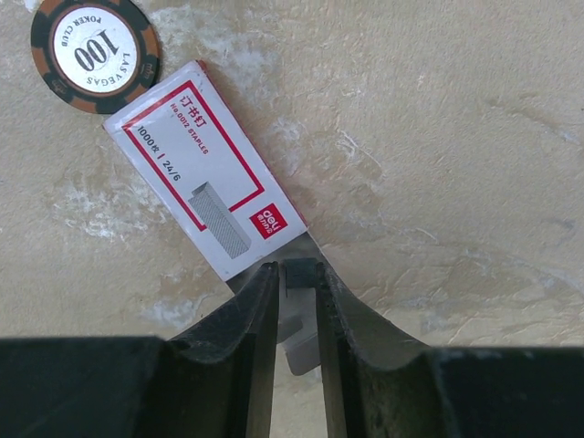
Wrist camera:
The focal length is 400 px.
Tell me the distance from the camera to point column 334, row 93. Measure in metres.
Answer:
I'd say 0.144m.
Give the depth of point column 35, row 161 relative to the camera. Measure in metres.
Answer:
0.141m.
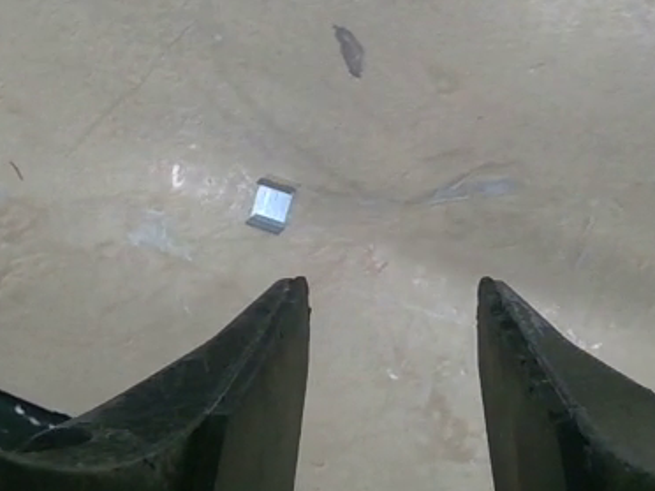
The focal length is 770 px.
Tell me the distance from the camera to point column 118, row 173. Measure in metres.
Answer:
I'd say 0.226m.
Give the depth of point column 69, row 97 relative to the camera. Measure in metres.
Answer:
0.221m.
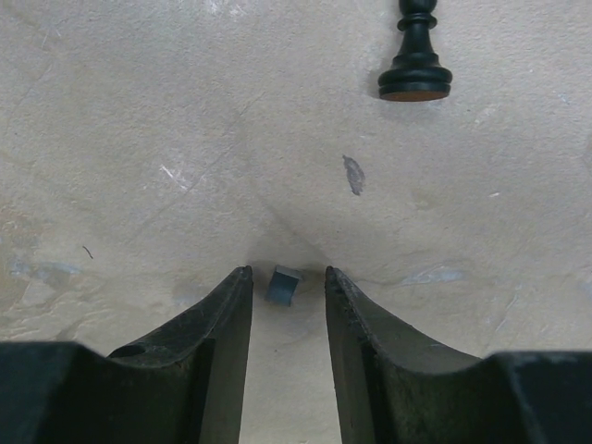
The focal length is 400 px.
Tell me the distance from the camera to point column 154, row 115. Measure in metres.
Answer:
I'd say 0.134m.
Give the depth of point column 309, row 310 relative to the camera. Measure in metres.
Answer:
0.159m.
